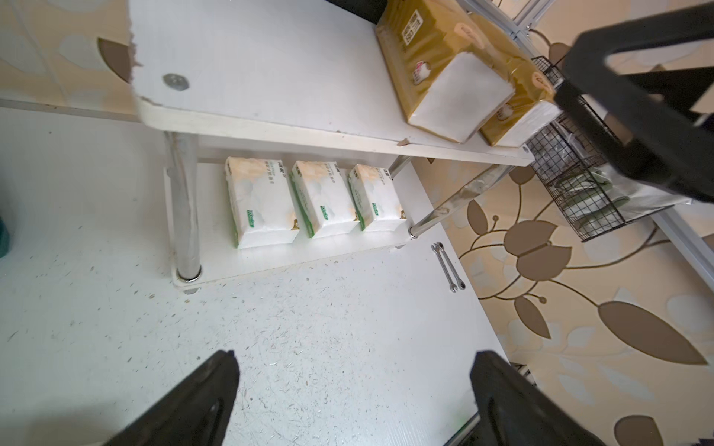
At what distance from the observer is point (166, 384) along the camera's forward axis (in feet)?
1.077

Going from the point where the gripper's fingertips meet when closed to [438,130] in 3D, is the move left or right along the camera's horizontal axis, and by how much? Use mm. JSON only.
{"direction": "right", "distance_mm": 86}

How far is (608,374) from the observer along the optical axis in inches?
22.00

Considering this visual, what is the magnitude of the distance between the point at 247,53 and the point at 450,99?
0.173 m

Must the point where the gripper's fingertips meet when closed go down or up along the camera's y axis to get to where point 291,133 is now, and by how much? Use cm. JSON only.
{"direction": "up", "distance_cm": 10.7}

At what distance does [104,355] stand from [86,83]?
416 mm

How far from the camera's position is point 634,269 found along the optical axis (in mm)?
516

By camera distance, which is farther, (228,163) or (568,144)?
(568,144)

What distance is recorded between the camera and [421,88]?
23.1 centimetres

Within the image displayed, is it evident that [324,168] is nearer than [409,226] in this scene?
Yes

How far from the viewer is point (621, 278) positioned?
531 millimetres

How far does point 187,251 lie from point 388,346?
40.4cm

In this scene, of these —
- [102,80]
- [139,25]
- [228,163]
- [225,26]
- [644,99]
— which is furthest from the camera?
[102,80]

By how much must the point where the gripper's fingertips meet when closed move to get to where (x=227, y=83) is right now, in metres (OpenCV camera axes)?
(-0.079, -0.131, 0.058)

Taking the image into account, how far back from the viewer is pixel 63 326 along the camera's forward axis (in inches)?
12.13

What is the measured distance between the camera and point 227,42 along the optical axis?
17.0cm

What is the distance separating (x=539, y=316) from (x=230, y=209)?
78.0cm

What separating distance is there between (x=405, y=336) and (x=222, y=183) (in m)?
0.462

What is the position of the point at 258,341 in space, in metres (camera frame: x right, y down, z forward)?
(-0.158, 0.179, 0.403)

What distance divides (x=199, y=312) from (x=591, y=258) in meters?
0.804

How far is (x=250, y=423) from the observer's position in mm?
352

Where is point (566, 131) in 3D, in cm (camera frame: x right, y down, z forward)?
(38.7, -15.8, 45.7)

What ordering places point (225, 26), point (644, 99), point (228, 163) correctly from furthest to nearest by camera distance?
1. point (228, 163)
2. point (225, 26)
3. point (644, 99)

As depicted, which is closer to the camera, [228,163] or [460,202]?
[228,163]

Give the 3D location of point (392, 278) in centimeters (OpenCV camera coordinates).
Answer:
(8.7, 12.5, 59.7)

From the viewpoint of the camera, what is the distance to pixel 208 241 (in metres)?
0.374

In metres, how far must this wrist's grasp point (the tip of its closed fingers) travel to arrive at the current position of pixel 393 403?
0.457
